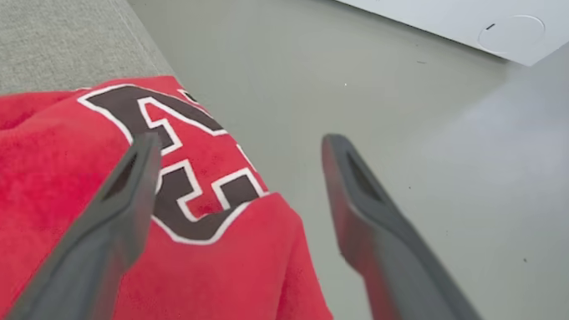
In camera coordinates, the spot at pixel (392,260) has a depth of 74 mm.
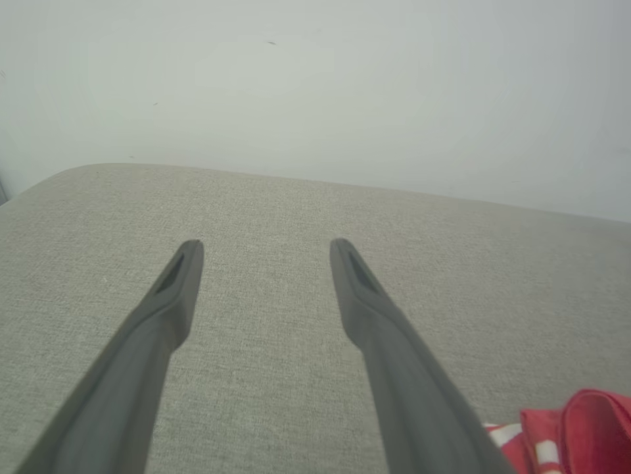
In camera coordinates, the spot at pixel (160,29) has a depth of 504 mm.
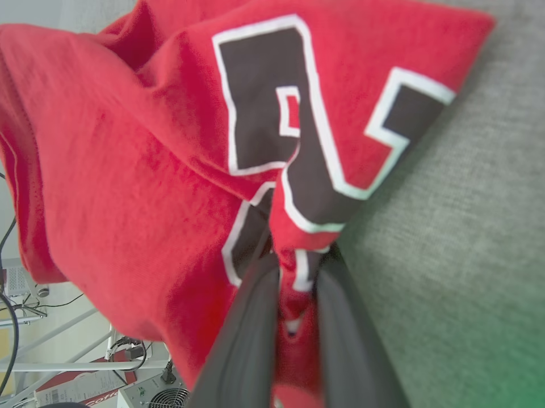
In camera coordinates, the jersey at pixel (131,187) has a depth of 117 mm.
